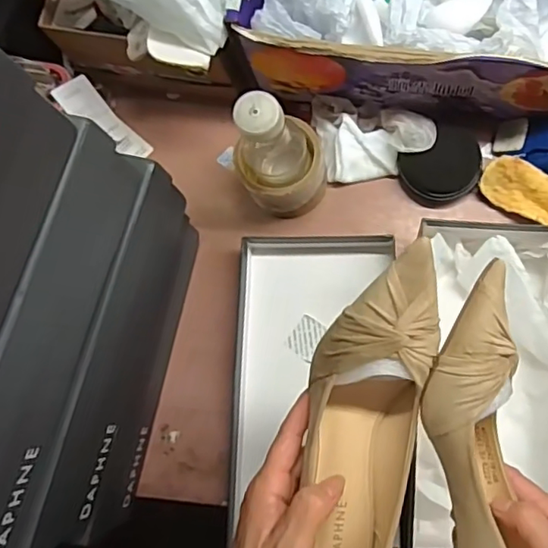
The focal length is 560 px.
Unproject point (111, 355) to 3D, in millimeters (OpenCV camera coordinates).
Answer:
(-123, 62, 492)

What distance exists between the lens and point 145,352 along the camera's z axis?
0.554m

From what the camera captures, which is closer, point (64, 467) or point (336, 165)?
point (64, 467)

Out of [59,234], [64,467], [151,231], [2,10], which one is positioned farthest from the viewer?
[2,10]

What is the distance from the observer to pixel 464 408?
0.345 meters

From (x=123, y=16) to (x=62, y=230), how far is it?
0.307 m

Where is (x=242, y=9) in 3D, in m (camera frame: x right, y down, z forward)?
(-0.027, -0.258, 0.543)

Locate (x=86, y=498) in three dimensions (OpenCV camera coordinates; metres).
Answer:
(-0.142, 0.176, 0.509)

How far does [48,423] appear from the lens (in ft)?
1.435

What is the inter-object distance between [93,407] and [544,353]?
399 millimetres

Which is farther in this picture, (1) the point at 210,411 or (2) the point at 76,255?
(1) the point at 210,411

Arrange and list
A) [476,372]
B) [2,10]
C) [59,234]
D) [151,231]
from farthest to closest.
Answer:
[2,10] → [151,231] → [59,234] → [476,372]

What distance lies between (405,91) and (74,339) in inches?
15.37

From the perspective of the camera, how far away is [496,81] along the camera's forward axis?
522 millimetres

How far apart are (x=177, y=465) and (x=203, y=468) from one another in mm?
26

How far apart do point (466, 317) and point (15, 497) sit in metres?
0.316

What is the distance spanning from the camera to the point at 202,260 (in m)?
0.664

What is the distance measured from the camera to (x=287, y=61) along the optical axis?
1.839ft

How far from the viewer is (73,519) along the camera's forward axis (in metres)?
0.499

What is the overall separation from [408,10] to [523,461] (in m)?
0.465

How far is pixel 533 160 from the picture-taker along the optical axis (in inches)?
22.34

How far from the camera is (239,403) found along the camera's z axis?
0.591 metres

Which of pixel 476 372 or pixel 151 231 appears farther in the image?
pixel 151 231
